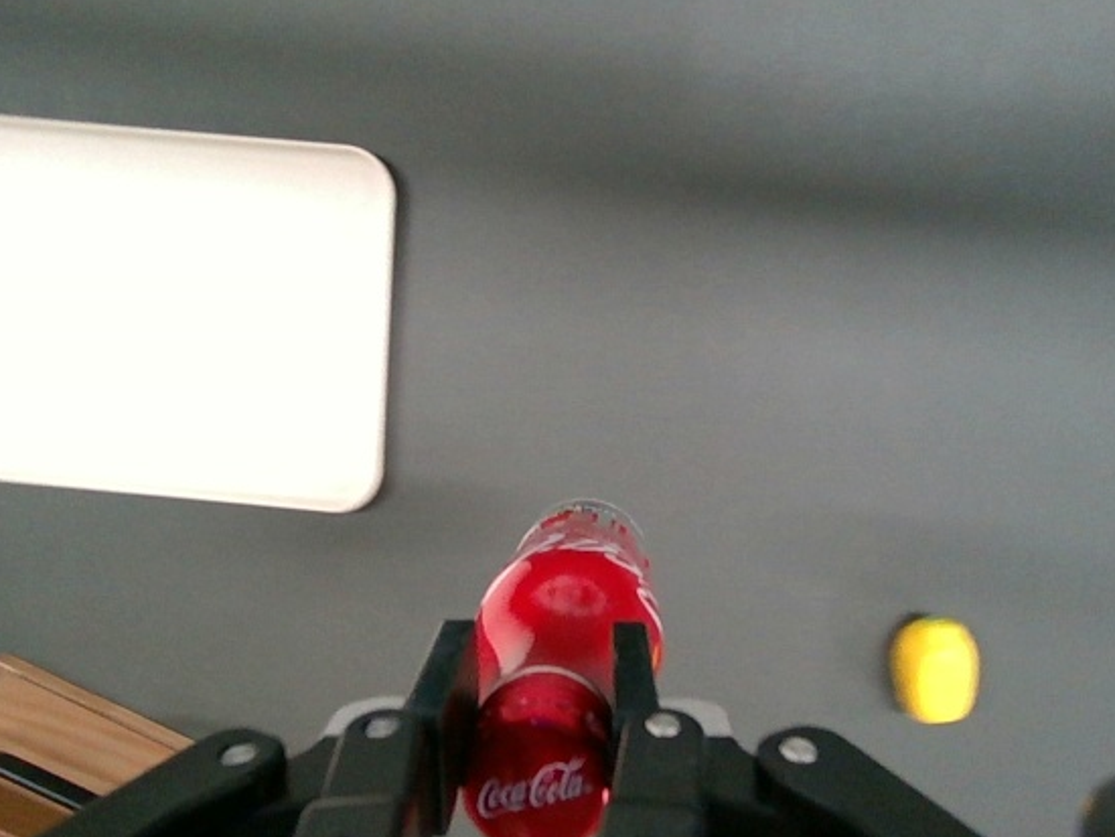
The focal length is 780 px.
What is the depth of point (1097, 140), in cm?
54.0
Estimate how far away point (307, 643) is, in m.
0.60
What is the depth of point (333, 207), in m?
0.56
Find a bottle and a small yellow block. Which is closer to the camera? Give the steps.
Bottle: at (538, 781), depth ≈ 12.7 cm
Small yellow block: at (933, 649), depth ≈ 55.9 cm
Compare the depths: 12.7 < 55.9
Closer to the camera: bottle
